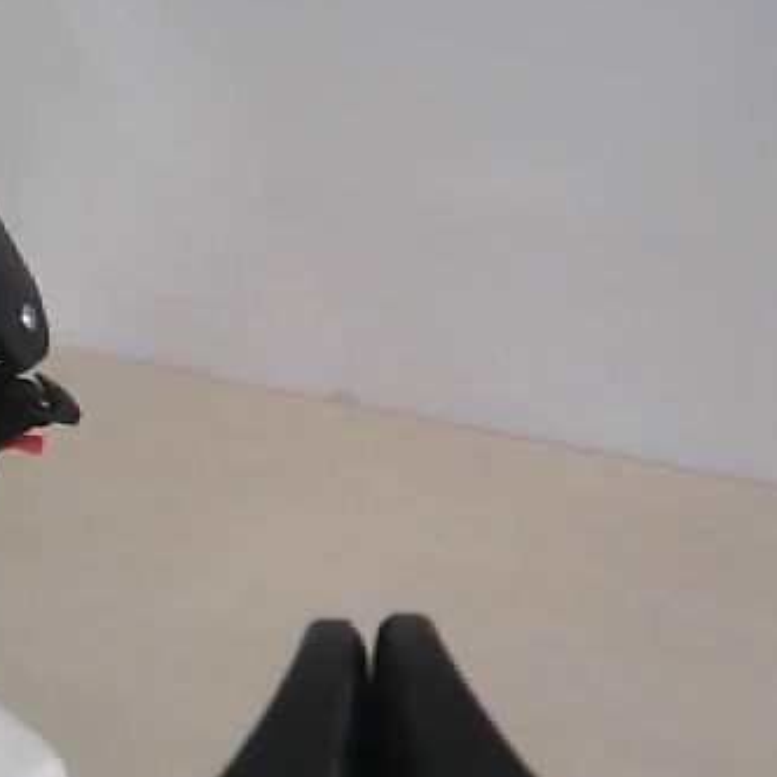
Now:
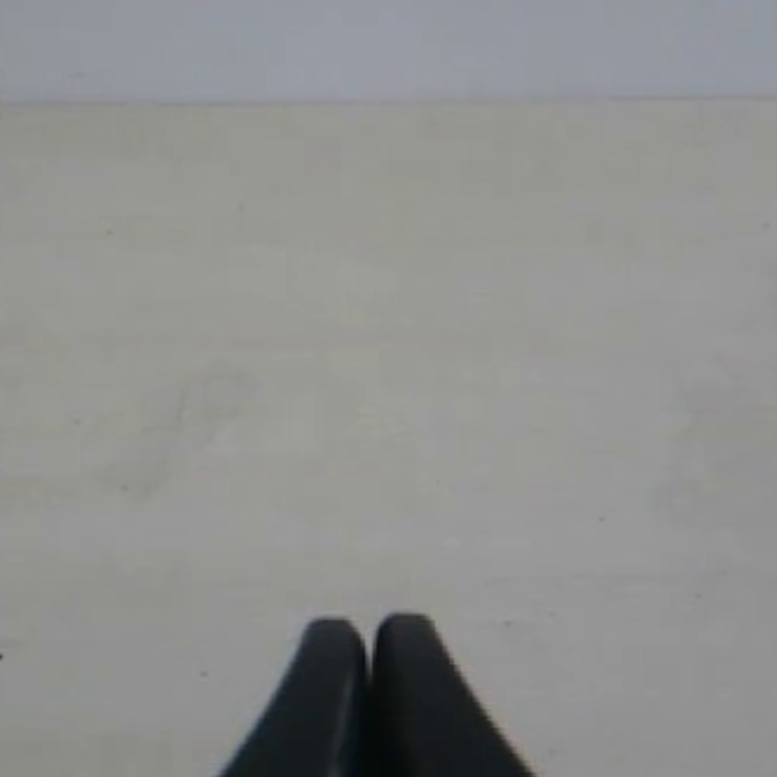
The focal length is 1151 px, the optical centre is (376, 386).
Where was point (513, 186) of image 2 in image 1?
[775, 598]
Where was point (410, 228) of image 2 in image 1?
[676, 631]
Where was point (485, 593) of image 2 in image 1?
out of view
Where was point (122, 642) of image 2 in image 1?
out of view
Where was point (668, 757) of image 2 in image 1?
out of view
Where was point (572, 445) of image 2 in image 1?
out of view
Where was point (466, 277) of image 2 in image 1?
[714, 701]
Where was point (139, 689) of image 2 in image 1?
out of view
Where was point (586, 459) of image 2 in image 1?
out of view
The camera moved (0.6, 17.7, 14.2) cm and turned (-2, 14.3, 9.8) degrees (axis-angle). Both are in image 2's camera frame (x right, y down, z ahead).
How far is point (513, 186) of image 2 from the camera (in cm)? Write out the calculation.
Match in image 1: (775, 598)
Lens distortion: small
Without the rotation = (775, 598) rotated by (2, -14.3, -9.8) degrees = (498, 503)
Shift in y = 503 - 186 = 317 px
Pixels from centre = 503 - 386 = 117 px
Depth = (focal length * move down - pixels from centre * move ahead) / shift = (1151 * 17.7 - 117 * 14.2) / 317 = (20372.7 - 1661.4) / 317 = 18711.3 / 317 = 59.0 cm
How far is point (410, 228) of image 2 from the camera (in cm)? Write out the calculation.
Match in image 1: (676, 631)
Lens distortion: small
Without the rotation = (676, 631) rotated by (2, -14.3, -9.8) degrees = (415, 553)
Shift in y = 553 - 228 = 325 px
Pixels from centre = 553 - 386 = 167 px
Depth = (focal length * move down - pixels from centre * move ahead) / shift = (1151 * 17.7 - 167 * 14.2) / 325 = (20372.7 - 2371.4) / 325 = 18001.3 / 325 = 55.4 cm
